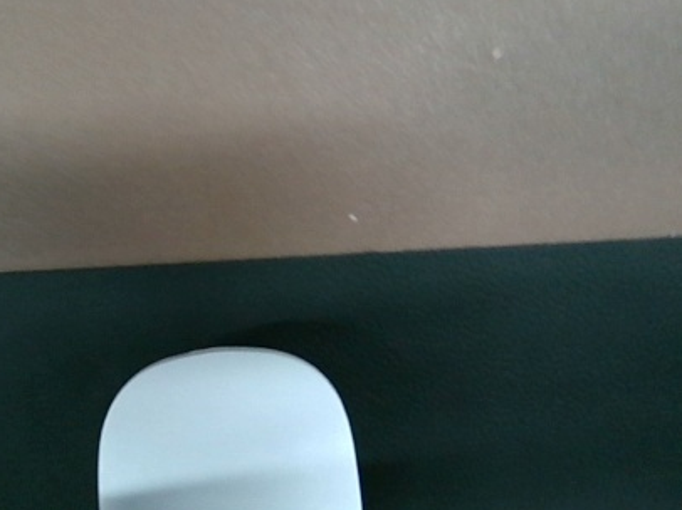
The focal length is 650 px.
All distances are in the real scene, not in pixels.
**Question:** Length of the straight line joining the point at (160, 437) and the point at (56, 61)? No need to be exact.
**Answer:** approximately 4 inches

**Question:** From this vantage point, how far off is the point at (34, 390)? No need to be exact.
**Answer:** approximately 6 inches

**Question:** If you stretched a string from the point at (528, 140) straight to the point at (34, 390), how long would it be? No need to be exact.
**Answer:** approximately 6 inches

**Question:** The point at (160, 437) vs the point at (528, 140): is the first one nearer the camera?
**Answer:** yes

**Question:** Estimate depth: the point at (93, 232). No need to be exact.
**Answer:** approximately 6 inches

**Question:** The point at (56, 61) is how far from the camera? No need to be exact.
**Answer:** approximately 6 inches

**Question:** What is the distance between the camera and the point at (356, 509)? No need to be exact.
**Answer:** approximately 6 inches

